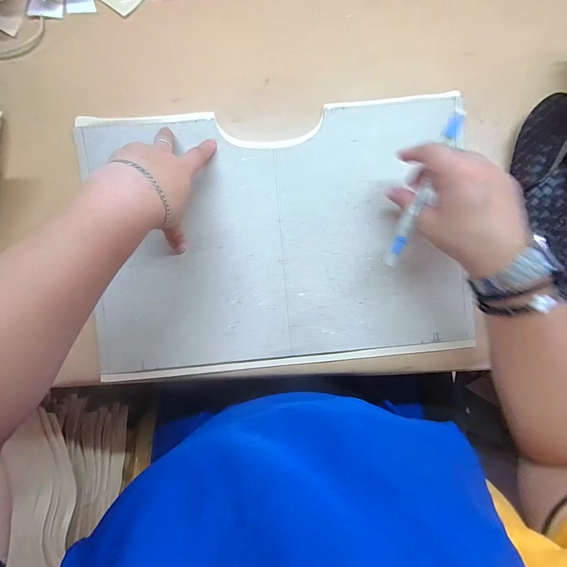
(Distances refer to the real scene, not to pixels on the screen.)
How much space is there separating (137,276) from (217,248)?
9.6 cm

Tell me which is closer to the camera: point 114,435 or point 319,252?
point 319,252

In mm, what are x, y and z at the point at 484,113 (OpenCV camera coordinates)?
(240, -203, 366)

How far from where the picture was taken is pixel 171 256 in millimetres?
354

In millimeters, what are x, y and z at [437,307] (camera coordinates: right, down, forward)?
(174, 27, 346)

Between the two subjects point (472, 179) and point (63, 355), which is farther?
point (472, 179)

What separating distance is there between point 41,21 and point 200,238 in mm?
327

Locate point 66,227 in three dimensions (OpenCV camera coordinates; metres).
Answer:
(-0.139, -0.036, 0.196)

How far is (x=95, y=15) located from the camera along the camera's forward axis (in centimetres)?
36.7

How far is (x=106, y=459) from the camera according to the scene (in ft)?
1.798

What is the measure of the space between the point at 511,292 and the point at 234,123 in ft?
1.090

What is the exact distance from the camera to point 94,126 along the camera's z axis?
35.7cm

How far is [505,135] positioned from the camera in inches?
13.92

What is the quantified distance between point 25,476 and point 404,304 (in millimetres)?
604

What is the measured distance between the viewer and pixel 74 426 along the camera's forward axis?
1.646 feet

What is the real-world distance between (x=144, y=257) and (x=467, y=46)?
458 mm

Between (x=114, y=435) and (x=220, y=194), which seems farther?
(x=114, y=435)

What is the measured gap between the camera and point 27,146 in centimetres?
35.8

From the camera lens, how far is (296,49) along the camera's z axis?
367 millimetres

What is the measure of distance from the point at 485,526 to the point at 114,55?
54.7 centimetres

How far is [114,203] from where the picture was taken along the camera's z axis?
0.212 meters

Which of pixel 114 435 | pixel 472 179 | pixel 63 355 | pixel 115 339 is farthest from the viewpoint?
pixel 114 435

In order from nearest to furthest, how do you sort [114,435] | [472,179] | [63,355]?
[63,355] < [472,179] < [114,435]
